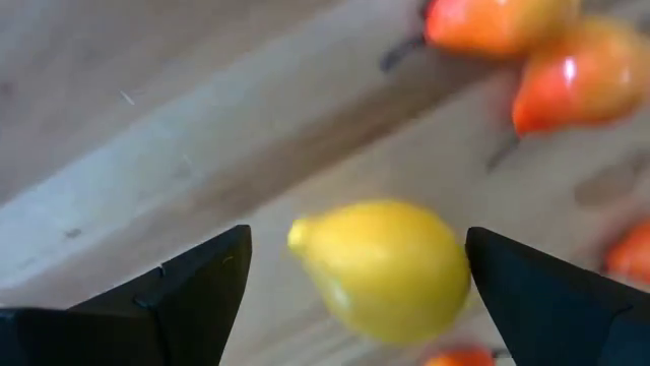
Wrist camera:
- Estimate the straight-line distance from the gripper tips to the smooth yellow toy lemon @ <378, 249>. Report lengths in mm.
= 21
